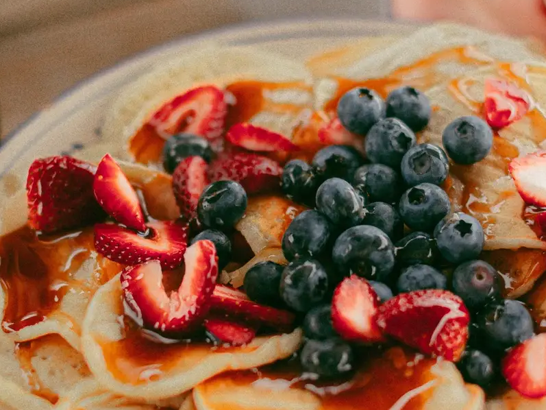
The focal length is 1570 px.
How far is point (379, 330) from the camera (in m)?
0.54
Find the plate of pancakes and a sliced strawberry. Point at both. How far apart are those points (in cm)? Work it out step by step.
Plate of pancakes: pixel (316, 305), depth: about 54.6 cm
Sliced strawberry: pixel (177, 302), depth: about 54.6 cm
Offset across the image: about 4.8 cm
Depth offset = 54.6 - 54.6 = 0.0 cm
Distance = sqrt(offset across the image^2 + depth offset^2) = sqrt(4.8^2 + 0.0^2) = 4.8 cm
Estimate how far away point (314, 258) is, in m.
0.56
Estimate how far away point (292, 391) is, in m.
0.53
